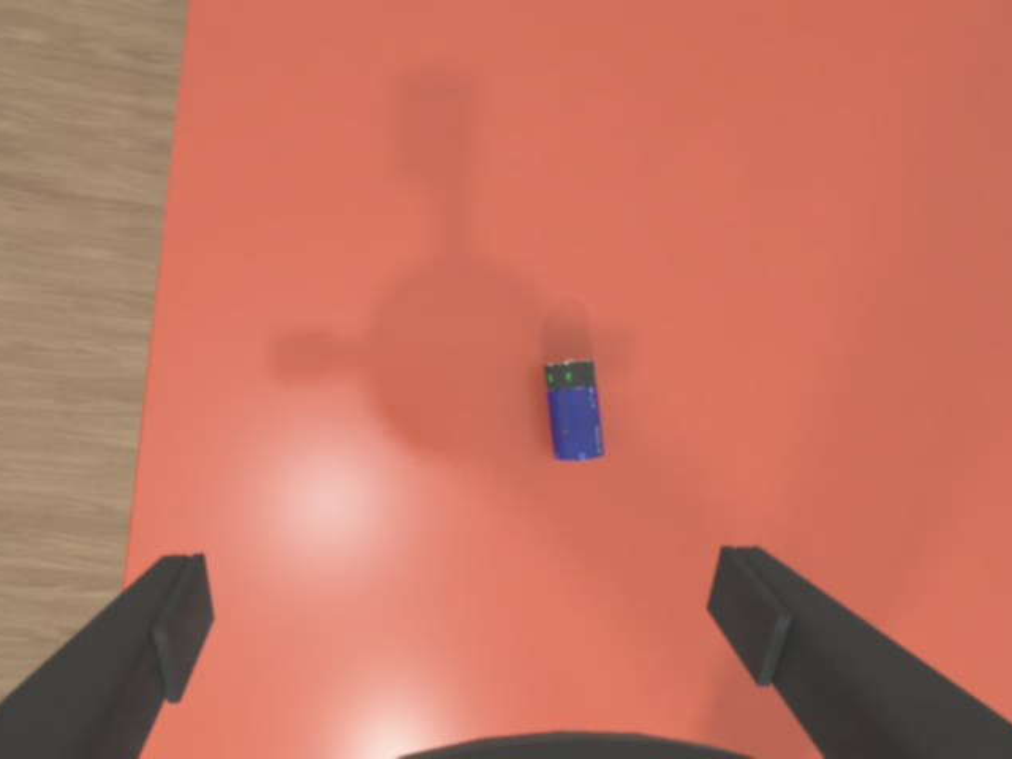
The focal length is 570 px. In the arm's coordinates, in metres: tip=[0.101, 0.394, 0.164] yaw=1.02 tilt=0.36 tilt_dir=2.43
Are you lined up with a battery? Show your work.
Battery: pixel (574, 410)
Where the gripper would land: (406, 451)
Offset right in the image: about 0.082 m
Offset up in the image: about 0.023 m
Image right, in the arm's axes = (cos(yaw), sin(yaw)) = (cos(1.02), sin(1.02)) = (0.523, 0.852)
Image up, in the arm's axes = (-sin(yaw), cos(yaw)) = (-0.852, 0.523)
Move = offset right * image right + offset up * image up = 0.082 * (0.523, 0.852) + 0.023 * (-0.852, 0.523) = (0.023, 0.082) m
New position = tip + move = (0.101, 0.394) + (0.023, 0.082) = (0.124, 0.476) m
Distance to move = sqrt(0.023^2 + 0.082^2) = 0.085 m
Lined up (within 0.02 m)? 0.085 >= 0.02, so no
